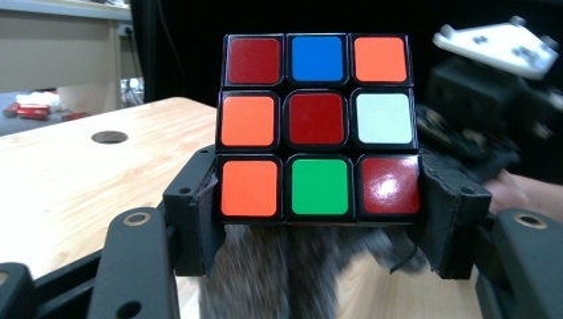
Does the puzzle cube near 319,125 appear deeper in the image than pixel 493,140? Answer yes or no.
No
Distance from camera to pixel 445,47: does it exceed 0.08 m? Answer yes or no.
Yes
More than 0.06 m between the camera and pixel 348,152? Answer yes or no.
Yes
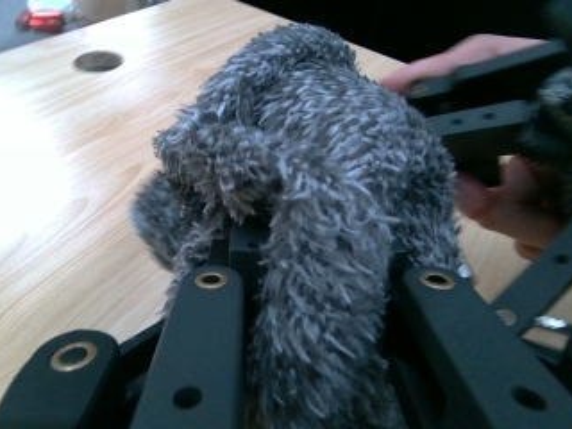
Does pixel 231,176 appear deeper in the image than pixel 172,320? Answer yes or no.
Yes
Distance from camera to the grey fuzzy sock near 310,195: does it exceed 0.17 m? Answer yes or no.
No
More than 0.1 m between the camera and pixel 328,367? Answer yes or no.
No
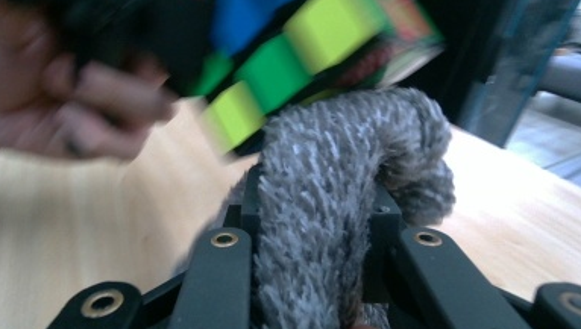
Does pixel 14,256 appear deeper in the image than pixel 339,272? Answer yes or no.
Yes
Distance from camera to the cube near 293,38: does it exceed 0.038 m? Answer yes or no.
Yes
More than 0.032 m between the camera and the grey fuzzy cloth near 339,206? Answer yes or no.
Yes
